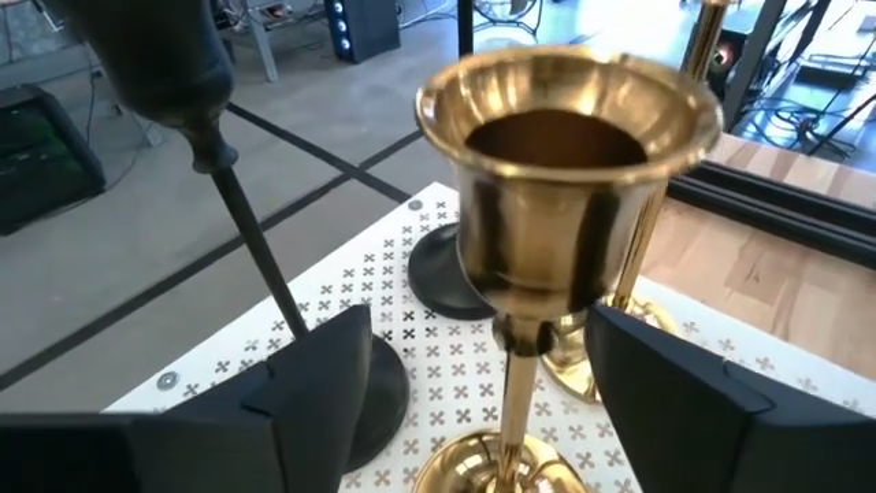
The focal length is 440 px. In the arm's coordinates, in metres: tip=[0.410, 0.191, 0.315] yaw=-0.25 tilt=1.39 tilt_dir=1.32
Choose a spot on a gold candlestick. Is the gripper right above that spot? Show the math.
Gold candlestick: at (567, 125)
Where the gripper would land: (481, 328)
Offset right in the picture ≈ 0.018 m
Offset up in the picture ≈ 0.010 m
Picture right, in the arm's axes = (cos(yaw), sin(yaw)) = (cos(-0.25), sin(-0.25)) = (0.969, -0.247)
Picture up, in the arm's axes = (-sin(yaw), cos(yaw)) = (0.247, 0.969)
Move = offset right × picture right + offset up × picture up = 0.018 × (0.969, -0.247) + 0.010 × (0.247, 0.969) = (0.020, 0.005) m
New position = tip + move = (0.410, 0.191) + (0.020, 0.005) = (0.430, 0.196) m
Distance to move = √(0.020² + 0.005²) = 0.021 m
Lined up (within 0.02 m)? 0.021 ≥ 0.02, so no
